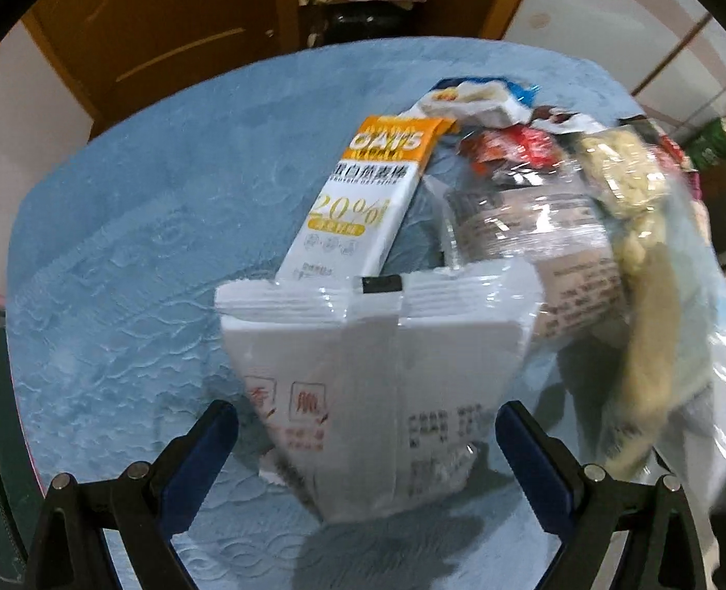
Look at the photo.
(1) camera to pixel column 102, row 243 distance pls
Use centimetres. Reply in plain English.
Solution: The distance from the camera to pixel column 102, row 243 is 13.9cm.
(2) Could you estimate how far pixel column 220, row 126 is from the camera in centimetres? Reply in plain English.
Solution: The camera's distance to pixel column 220, row 126 comes out to 16.0cm.
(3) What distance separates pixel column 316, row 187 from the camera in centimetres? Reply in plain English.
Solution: The estimated depth of pixel column 316, row 187 from the camera is 15.5cm.
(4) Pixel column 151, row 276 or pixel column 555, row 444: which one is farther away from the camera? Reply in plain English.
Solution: Given pixel column 151, row 276 and pixel column 555, row 444, the farther one from the lens is pixel column 151, row 276.
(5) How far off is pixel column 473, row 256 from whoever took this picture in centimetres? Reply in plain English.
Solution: Pixel column 473, row 256 is at a depth of 13.0cm.
